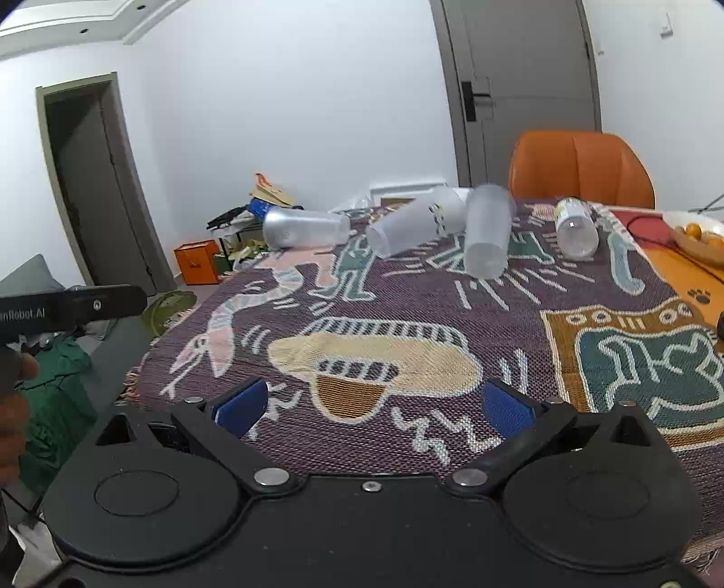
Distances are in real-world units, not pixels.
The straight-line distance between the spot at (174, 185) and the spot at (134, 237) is 0.59 m.
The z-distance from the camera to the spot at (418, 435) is 0.23 m.
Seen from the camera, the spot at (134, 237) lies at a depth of 2.33 m.
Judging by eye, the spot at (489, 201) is 0.45 m from the camera.
